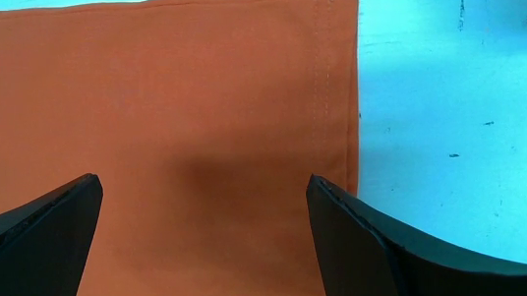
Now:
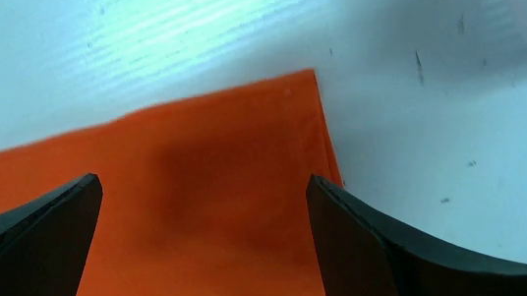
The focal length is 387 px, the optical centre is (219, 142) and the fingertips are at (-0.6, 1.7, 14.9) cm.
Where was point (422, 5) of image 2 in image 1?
out of view
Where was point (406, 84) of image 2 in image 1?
[446, 27]
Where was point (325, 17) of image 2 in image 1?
out of view
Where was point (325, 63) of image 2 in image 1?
out of view
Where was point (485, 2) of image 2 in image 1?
out of view
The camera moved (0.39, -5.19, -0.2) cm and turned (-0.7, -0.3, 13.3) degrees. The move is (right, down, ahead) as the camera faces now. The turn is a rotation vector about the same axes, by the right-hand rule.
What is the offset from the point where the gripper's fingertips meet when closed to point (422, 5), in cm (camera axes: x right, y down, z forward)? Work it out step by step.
Match in image 1: out of view, so can't triangulate
Depth by eye ≈ 17.1 cm
Right of the camera ≈ 9.1 cm
Down from the camera ≈ -6.2 cm
Offset = (right, down, depth) - fingertips = (9.1, -6.2, 17.1) - (-0.6, 1.7, 14.9) = (9.7, -7.9, 2.2) cm
Between the fingers? no
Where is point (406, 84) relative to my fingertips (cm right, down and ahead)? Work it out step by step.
Match in image 1: (446, 27)
Lens distortion: small
Without the rotation = (446, 27) rotated by (0.7, 0.3, -13.3) degrees = (416, -28)
Shift in y = -28 - 84 = -112 px
Pixels from centre = -28 - 142 = -170 px
Depth = (focal length · move down - pixels from centre · move ahead) / shift = (387 · (-5.19) - (-170) · (-0.2)) / (-112) = (-2008.53 - 34) / (-112) = -2042.53 / (-112) = 18.2 cm
Right of the camera = (x - centre x) · depth / focal length = (406 - 219) · 18.2 / 387 = 8.8 cm
Down from the camera = (y - centre y) · depth / focal length = (84 - 142) · 18.2 / 387 = -2.7 cm
Offset = (right, down, depth) - fingertips = (8.8, -2.7, 18.2) - (-0.6, 1.7, 14.9) = (9.4, -4.4, 3.3) cm
Between the fingers? no
